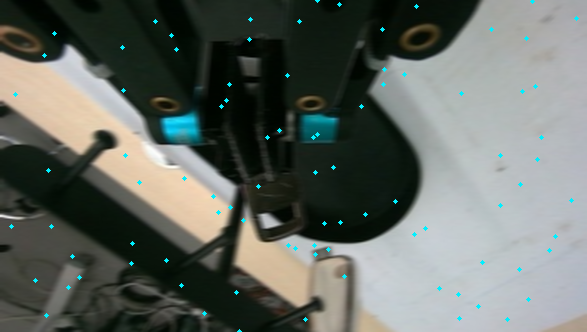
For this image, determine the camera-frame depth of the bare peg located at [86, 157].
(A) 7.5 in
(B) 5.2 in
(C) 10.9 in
B
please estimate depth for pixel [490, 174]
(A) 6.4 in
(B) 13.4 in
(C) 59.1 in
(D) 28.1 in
B
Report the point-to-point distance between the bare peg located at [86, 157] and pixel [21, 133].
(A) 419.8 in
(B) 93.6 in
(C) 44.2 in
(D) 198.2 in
C
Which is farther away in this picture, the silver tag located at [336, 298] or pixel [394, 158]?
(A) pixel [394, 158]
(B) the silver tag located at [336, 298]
A
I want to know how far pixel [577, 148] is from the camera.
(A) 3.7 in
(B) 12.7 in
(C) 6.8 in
B
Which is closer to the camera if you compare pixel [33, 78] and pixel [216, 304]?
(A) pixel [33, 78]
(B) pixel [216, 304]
B
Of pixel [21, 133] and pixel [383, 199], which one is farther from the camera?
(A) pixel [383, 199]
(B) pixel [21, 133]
B
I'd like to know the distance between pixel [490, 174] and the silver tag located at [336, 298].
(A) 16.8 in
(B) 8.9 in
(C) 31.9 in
B
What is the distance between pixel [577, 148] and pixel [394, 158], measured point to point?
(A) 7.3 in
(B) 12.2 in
A
